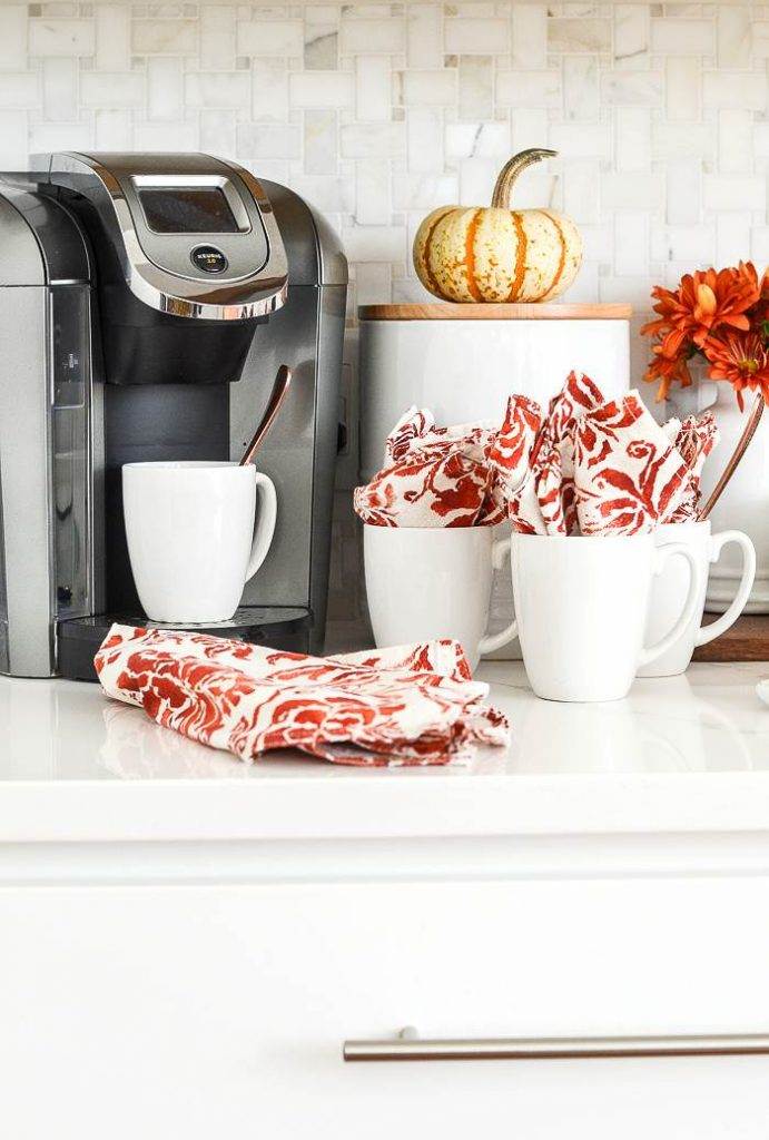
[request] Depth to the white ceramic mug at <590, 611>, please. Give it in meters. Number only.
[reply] 1.22
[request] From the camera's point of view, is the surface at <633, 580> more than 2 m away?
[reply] No.
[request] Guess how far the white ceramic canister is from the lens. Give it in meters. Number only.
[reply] 1.38
